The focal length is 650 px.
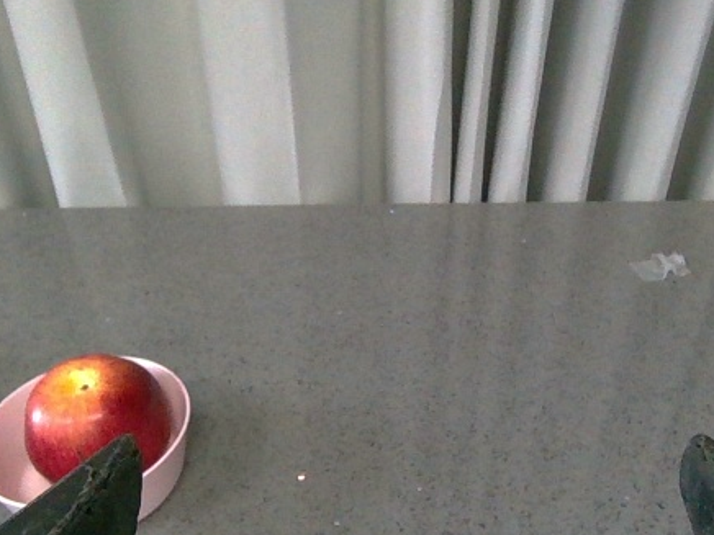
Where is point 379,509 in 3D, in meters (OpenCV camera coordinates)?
(0.013, 0.140, 0.367)

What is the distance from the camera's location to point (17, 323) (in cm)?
53.7

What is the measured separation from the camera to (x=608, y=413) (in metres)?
0.435

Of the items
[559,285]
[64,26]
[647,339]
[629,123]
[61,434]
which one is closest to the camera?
[61,434]

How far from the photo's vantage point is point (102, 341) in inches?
20.26

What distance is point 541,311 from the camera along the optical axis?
0.544 metres

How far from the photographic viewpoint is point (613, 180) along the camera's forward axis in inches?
28.88

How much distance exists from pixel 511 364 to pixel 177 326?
0.266 meters

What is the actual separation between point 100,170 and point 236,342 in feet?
1.034

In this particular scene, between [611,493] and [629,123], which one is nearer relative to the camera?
[611,493]

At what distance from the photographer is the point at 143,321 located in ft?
1.762

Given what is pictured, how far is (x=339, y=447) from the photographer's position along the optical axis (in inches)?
16.13

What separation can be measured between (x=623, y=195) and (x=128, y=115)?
0.546 metres

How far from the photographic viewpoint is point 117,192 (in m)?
0.723

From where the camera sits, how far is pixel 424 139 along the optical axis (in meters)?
0.688

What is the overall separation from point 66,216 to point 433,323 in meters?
0.434

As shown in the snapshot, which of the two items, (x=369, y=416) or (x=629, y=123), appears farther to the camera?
(x=629, y=123)

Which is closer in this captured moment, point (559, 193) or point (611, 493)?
point (611, 493)

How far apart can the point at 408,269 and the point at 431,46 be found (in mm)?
212

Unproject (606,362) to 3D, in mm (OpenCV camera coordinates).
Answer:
(187, 71, 484)

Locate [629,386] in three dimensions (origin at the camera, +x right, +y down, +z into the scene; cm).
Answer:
(19.4, 8.6, 45.9)

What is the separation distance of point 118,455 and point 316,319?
1.466ft

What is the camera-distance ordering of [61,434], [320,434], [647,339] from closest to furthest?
[61,434] < [320,434] < [647,339]
